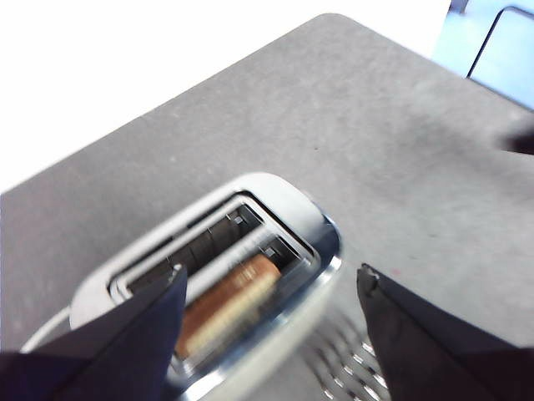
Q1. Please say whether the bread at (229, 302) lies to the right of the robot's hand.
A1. no

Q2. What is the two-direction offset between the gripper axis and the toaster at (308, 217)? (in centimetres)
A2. In gripper coordinates, pointing the fingers straight at the toaster at (308, 217) calls for a shift of 3.6 centimetres to the right and 8.1 centimetres down.

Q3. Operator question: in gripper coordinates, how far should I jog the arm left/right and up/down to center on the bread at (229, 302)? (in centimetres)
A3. In the gripper's frame, pointing the fingers straight at the bread at (229, 302) calls for a shift of 3.4 centimetres to the left and 10.5 centimetres down.

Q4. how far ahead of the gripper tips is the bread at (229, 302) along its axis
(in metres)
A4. The fingertips would draw even with the bread at (229, 302) after a forward move of 0.134 metres.

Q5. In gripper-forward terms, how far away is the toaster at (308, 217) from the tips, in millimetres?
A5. The toaster at (308, 217) lies ahead of the gripper tips, along the gripper axis, by 245 millimetres.

